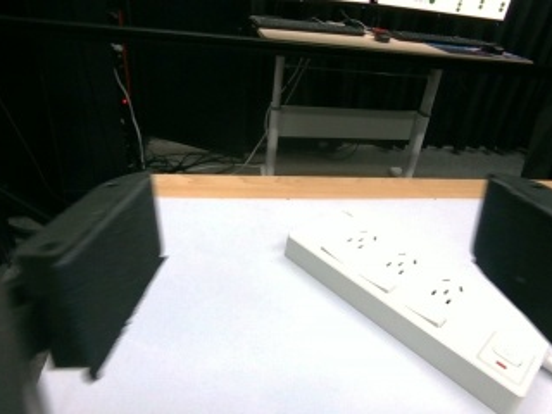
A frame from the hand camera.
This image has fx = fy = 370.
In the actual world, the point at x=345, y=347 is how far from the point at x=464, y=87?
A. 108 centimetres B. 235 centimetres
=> B.
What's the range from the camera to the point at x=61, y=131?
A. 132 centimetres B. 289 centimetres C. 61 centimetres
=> A.
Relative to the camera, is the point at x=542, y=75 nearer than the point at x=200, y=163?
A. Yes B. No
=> A.
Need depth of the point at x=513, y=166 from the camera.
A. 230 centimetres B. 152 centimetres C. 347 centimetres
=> A.
